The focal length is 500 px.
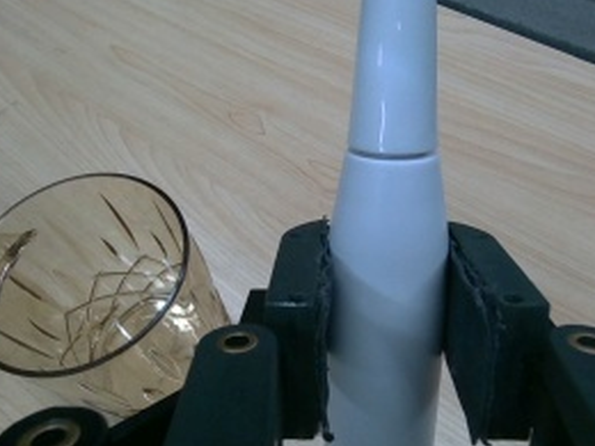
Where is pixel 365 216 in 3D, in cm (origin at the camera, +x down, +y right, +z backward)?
(-0.1, 1.2, -8.4)

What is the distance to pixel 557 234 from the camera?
27.7 cm

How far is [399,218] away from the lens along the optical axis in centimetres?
8.3

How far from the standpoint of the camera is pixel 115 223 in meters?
0.216

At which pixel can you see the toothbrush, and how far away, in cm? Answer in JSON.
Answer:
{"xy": [387, 241], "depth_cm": 8.4}

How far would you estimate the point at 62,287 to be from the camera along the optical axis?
0.736 feet

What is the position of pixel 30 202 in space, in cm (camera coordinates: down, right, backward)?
(-0.8, -9.9, -19.4)

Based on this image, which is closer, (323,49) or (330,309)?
(330,309)

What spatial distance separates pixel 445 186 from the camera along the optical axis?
0.989 ft

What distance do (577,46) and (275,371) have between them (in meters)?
1.404

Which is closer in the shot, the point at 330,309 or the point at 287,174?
the point at 330,309

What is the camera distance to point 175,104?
35.7 centimetres

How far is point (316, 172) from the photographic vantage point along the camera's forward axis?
0.315 m

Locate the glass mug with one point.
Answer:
(76,284)

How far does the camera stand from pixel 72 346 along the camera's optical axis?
24.0cm

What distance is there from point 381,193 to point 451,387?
0.613 feet

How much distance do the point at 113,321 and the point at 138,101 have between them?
0.556 feet

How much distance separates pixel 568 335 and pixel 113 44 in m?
0.404
